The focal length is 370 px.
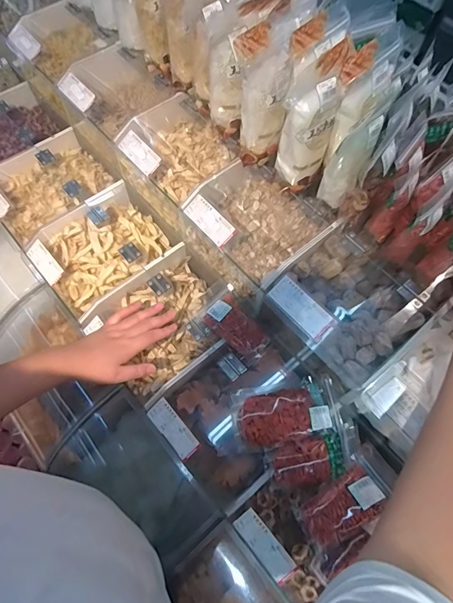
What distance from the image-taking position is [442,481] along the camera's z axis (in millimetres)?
349

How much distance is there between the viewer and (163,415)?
0.59 metres

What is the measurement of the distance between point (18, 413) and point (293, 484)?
2.297 ft

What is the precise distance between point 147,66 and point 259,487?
775 millimetres

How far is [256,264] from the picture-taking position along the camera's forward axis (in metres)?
0.63

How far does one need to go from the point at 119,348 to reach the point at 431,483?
434 millimetres

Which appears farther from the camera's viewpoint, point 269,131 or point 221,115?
point 221,115

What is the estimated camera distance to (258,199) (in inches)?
26.57

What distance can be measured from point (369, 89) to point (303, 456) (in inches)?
19.36

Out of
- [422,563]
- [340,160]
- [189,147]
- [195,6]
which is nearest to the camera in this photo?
[422,563]

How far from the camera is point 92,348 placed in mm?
556

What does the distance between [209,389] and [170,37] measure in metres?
0.60

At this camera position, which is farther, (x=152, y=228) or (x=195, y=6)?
(x=152, y=228)

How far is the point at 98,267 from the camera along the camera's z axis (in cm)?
71.7

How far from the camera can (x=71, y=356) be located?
528 millimetres

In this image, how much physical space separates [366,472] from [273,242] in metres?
0.39

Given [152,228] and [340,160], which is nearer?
[340,160]

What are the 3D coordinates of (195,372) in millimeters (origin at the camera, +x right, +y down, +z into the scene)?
(-52, 117, 616)

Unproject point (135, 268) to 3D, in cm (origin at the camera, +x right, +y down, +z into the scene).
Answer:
(-17.5, -6.4, 71.3)

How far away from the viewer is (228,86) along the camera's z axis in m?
0.56

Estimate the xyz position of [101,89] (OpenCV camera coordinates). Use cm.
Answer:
(-26.8, -45.6, 79.9)

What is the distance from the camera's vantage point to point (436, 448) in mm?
368

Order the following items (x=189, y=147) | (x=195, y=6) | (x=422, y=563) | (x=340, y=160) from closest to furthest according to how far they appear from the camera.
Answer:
(x=422, y=563) < (x=340, y=160) < (x=195, y=6) < (x=189, y=147)
